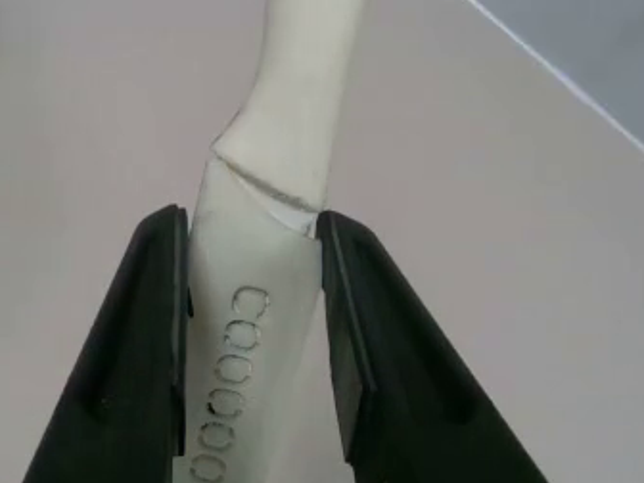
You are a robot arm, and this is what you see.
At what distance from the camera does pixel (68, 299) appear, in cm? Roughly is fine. approximately 32 cm
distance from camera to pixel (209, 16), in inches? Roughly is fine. approximately 18 in
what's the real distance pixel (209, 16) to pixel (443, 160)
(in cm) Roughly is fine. approximately 20 cm
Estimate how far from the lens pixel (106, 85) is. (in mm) approximately 398 mm
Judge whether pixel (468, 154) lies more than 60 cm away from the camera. no
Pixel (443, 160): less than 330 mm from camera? no
